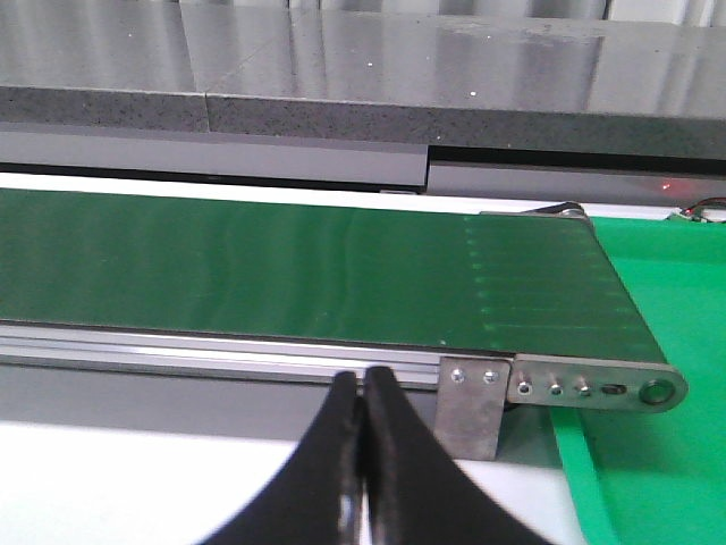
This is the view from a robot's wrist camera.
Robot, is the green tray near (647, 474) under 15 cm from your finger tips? No
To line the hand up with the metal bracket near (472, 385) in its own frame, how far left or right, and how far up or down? 0.052 m right / 0.084 m down
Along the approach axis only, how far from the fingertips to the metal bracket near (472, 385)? About 0.139 m
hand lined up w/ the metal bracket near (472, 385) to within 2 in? No
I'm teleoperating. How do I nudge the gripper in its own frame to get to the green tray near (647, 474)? 0.146 m right / 0.137 m down / 0.140 m forward
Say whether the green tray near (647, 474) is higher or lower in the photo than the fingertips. Lower
